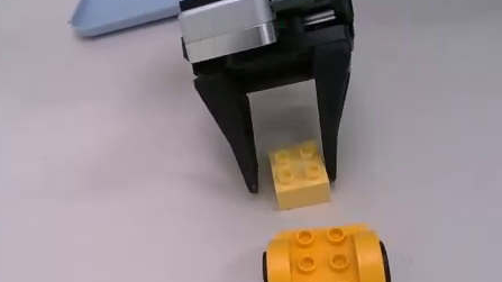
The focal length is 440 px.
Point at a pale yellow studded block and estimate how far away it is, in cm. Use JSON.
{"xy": [301, 178], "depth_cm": 26.9}
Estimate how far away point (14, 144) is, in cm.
40.4
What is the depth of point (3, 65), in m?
0.516
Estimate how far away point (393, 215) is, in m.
0.254
